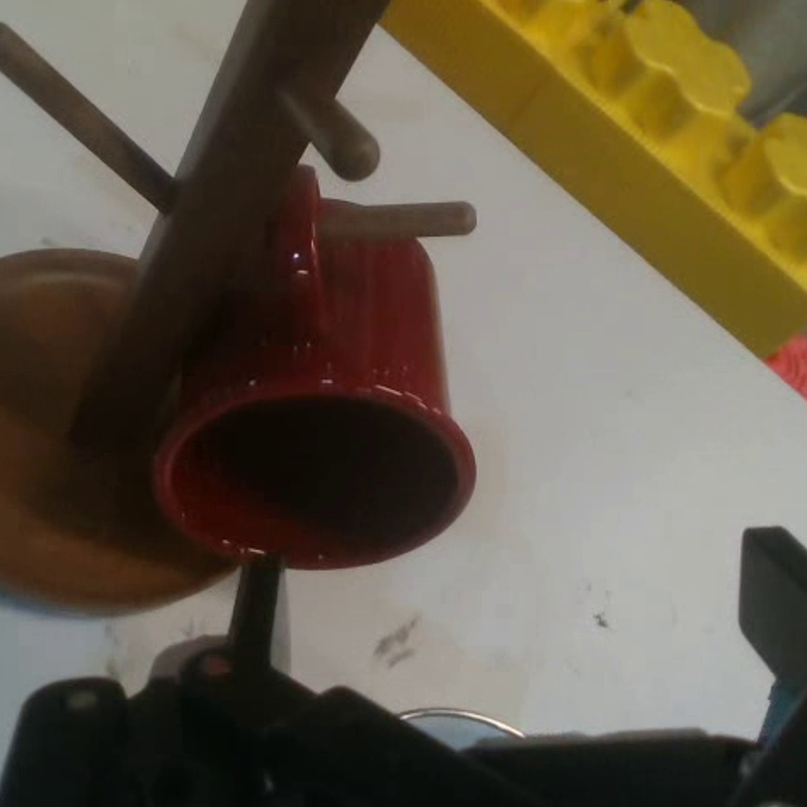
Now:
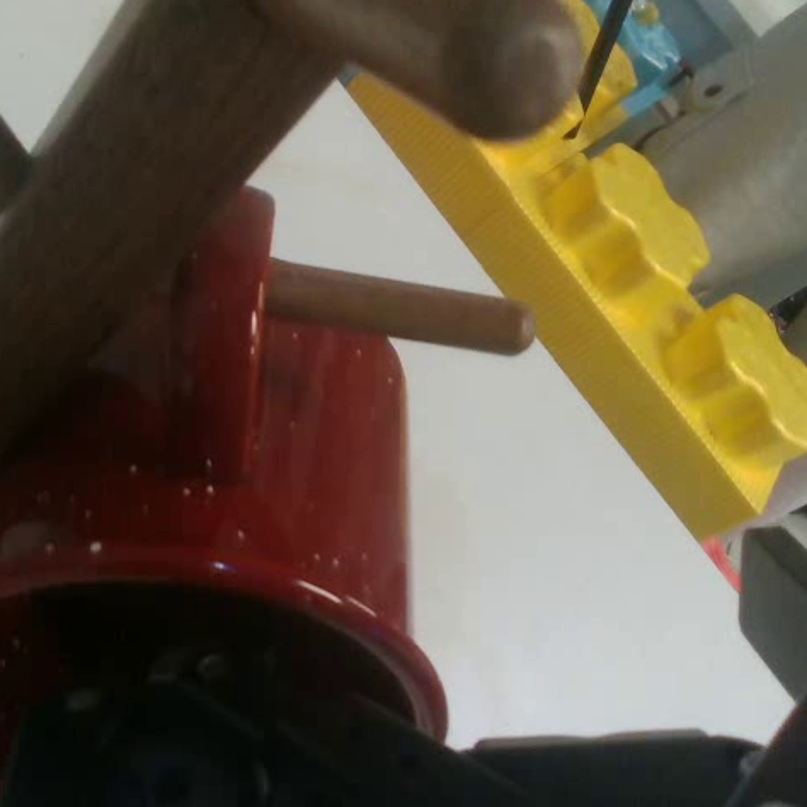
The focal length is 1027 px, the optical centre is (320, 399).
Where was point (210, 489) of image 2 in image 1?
[308, 344]
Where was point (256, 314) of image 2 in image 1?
[313, 242]
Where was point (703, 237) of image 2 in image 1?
[744, 66]
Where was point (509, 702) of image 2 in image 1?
[574, 479]
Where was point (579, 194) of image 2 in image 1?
[616, 53]
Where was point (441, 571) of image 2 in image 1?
[509, 394]
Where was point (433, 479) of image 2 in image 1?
[494, 328]
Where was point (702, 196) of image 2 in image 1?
[738, 27]
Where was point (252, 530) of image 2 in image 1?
[336, 362]
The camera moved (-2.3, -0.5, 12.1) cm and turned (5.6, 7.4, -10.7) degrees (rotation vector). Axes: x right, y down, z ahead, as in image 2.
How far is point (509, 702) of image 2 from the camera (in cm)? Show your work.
Same point in image 1: (574, 479)
Lens distortion: small
Corrected for the turn = (574, 479) rotated by (-5.6, -7.4, 10.7) degrees = (412, 611)
Parallax in x = 412 - 509 = -97 px
Pixels from centre = 412 - 320 = 92 px
Depth = (focal length × move right - pixels from centre × move ahead) / parallax = (1027 × (-2.3) - 92 × 12.1) / (-97) = (-2362.1 - 1113.2) / (-97) = -3475.3 / (-97) = 35.8 cm
